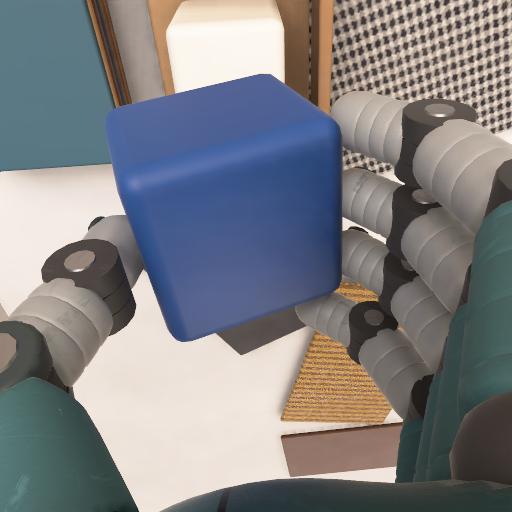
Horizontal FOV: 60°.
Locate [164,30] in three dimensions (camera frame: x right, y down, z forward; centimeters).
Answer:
(-5.8, -14.3, 28.1)

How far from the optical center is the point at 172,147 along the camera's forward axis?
110 millimetres

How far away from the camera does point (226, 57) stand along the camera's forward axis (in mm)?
227

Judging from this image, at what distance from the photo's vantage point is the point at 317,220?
0.127 meters

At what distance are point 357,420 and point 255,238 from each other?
1.861 feet

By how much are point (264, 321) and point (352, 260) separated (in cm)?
35.5

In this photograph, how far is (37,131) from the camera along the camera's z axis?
300 mm

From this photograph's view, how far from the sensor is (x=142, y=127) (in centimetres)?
12.3

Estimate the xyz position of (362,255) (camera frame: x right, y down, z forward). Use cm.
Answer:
(3.3, 0.0, 13.8)

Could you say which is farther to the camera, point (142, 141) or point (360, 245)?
point (360, 245)

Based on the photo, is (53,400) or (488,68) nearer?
(53,400)

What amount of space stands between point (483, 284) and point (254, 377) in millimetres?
522

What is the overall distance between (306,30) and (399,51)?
0.246ft

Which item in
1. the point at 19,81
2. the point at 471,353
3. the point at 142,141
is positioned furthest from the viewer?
the point at 19,81

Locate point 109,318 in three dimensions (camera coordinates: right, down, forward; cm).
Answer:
(-3.9, 1.6, 11.7)

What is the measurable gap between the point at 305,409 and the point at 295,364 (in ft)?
0.277

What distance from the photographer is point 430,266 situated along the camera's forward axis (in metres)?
0.104

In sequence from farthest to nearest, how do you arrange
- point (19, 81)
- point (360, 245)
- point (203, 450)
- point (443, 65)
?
1. point (203, 450)
2. point (443, 65)
3. point (19, 81)
4. point (360, 245)

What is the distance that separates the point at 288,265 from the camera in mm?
133

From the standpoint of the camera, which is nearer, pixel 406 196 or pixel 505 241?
pixel 505 241

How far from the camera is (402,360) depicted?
0.132 metres

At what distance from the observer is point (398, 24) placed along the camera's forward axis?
302 mm

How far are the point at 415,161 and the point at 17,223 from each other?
0.395 meters
